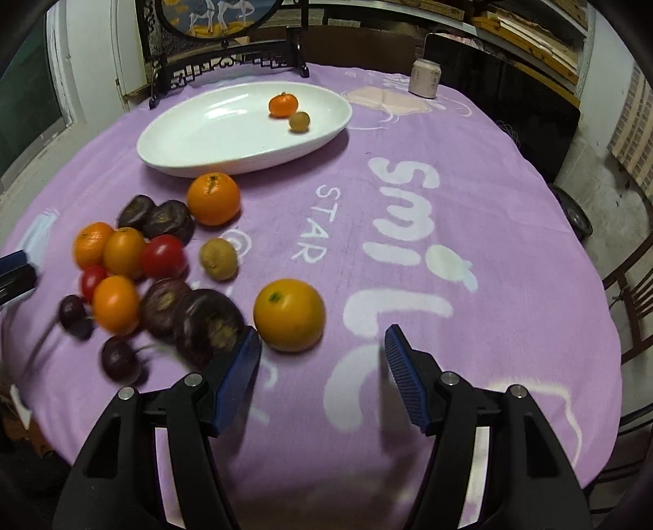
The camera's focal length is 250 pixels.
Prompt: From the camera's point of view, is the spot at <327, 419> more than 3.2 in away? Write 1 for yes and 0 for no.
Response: 1

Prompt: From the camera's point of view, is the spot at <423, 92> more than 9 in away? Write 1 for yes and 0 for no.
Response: 1

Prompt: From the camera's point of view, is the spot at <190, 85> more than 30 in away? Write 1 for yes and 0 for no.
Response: 0

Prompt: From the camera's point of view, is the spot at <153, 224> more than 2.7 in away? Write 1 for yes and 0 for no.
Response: 1

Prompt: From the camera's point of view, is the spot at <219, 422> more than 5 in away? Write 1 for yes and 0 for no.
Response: 0

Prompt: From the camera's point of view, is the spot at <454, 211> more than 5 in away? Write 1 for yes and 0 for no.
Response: 1

